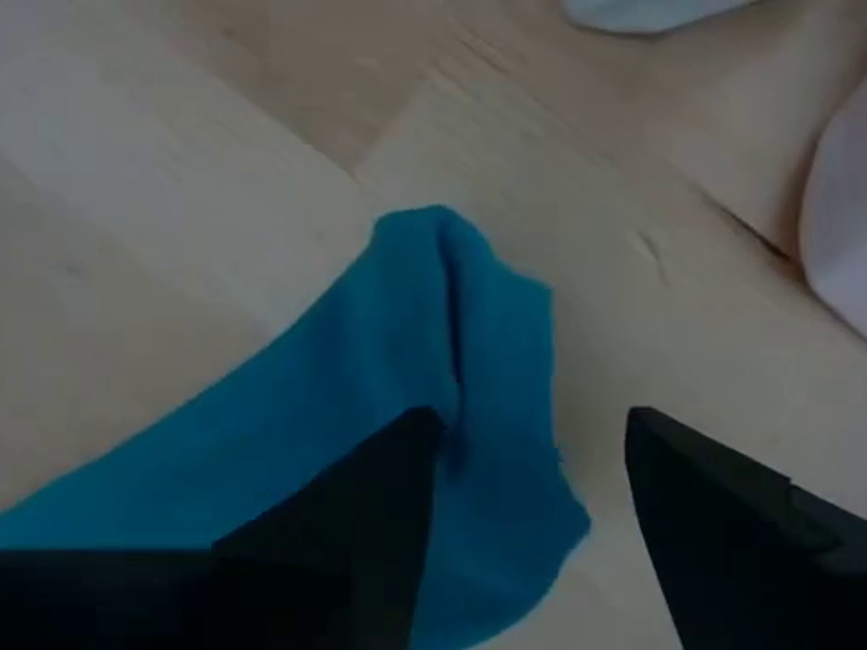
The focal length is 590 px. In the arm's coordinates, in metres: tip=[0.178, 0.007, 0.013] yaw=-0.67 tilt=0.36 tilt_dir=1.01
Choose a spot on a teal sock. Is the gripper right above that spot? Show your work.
Teal sock: pixel (372, 371)
Going straight down, the gripper lands at: (530, 419)
Offset right in the picture ≈ -0.032 m
Offset up in the picture ≈ 0.010 m
Picture right, in the arm's axes = (cos(yaw), sin(yaw)) = (cos(-0.67), sin(-0.67)) = (0.784, -0.621)
Picture up, in the arm's axes = (-sin(yaw), cos(yaw)) = (0.621, 0.784)
Move = offset right * picture right + offset up * picture up = -0.032 * (0.784, -0.621) + 0.010 * (0.621, 0.784) = (-0.019, 0.028) m
Goal = tip + move = (0.178, 0.007) + (-0.019, 0.028) = (0.159, 0.035) m
Length of the move = sqrt((-0.019)^2 + 0.028^2) = 0.034 m
Lined up (within 0.02 m)? 0.034 >= 0.02, so no
